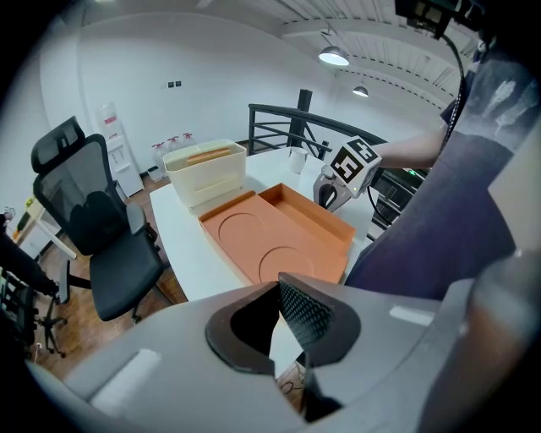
### I'm wondering how far the surface at x=315, y=172 is from the box seen at x=275, y=238. I need it in cm.
45

### is the camera less than 9 cm away from the box seen at x=275, y=238
no

### At what distance from the camera does the surface at x=303, y=242 appear? I need it in cm.
22

### Which is closer to the camera if you compare the surface at x=227, y=245 and the surface at x=177, y=238?
surface at x=227, y=245

### Please compare the surface at x=369, y=168 and the surface at x=281, y=117 and say which is nearer to the camera.
surface at x=369, y=168

### which of the surface at x=305, y=117 and the surface at x=315, y=172 does the camera see from farther away
surface at x=305, y=117

### distance the surface at x=227, y=245 and the surface at x=177, y=238
I need it in cm.
17

### Estimate, in the real 3D scene, the distance from the surface at x=303, y=242 to the surface at x=305, y=117. I need it in cm.
103

